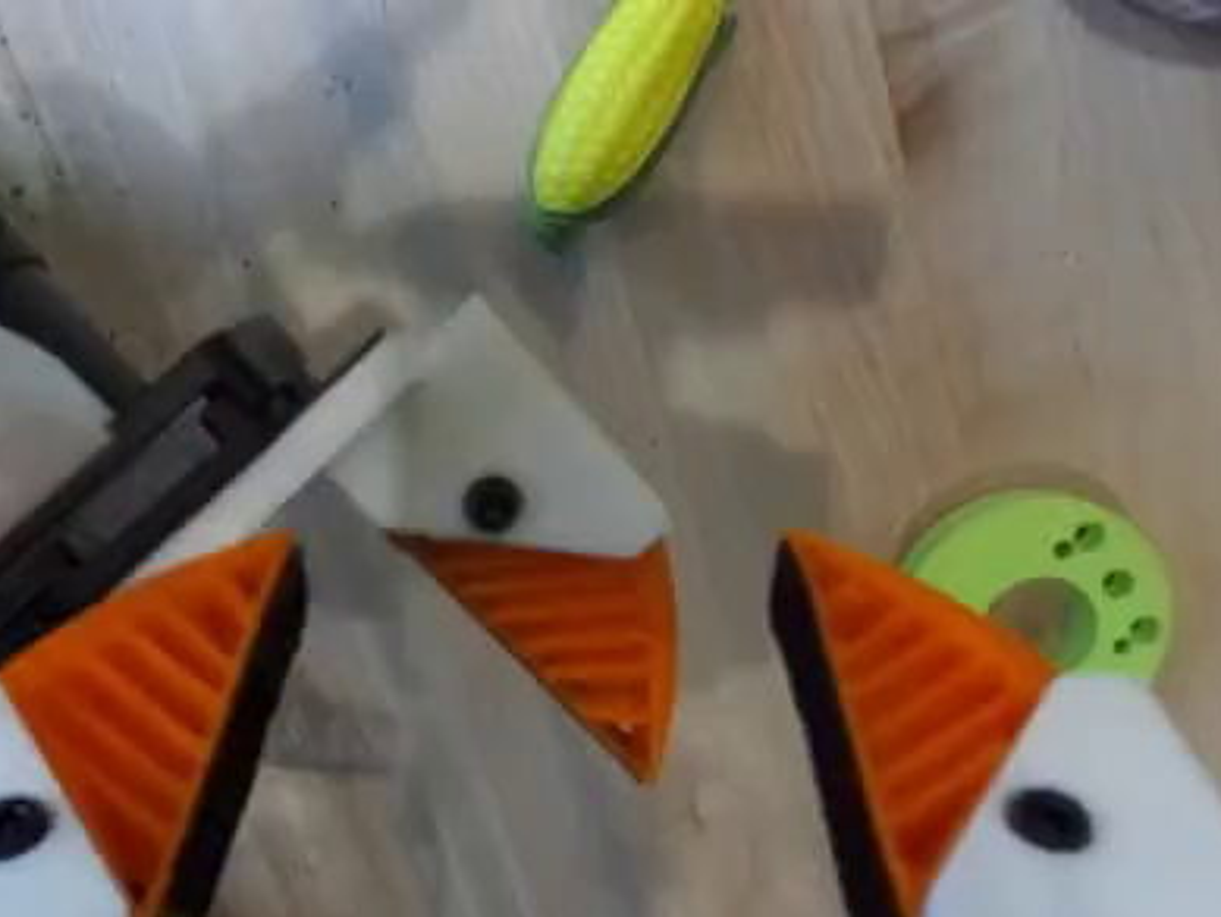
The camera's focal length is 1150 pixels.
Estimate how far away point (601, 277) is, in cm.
36.8
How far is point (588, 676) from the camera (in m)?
0.22
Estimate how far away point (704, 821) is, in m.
0.41
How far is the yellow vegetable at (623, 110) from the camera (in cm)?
32.9
